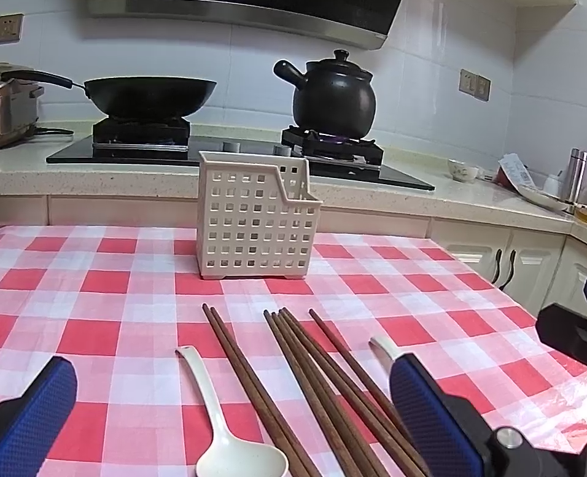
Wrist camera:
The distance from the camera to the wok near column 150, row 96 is 27.3 in.
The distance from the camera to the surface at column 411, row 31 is 46.6 in.
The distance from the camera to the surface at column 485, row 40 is 50.0 in.
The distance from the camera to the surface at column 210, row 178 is 16.2 in.
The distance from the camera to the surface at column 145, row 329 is 13.3 in.
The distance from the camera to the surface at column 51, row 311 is 12.8 in.
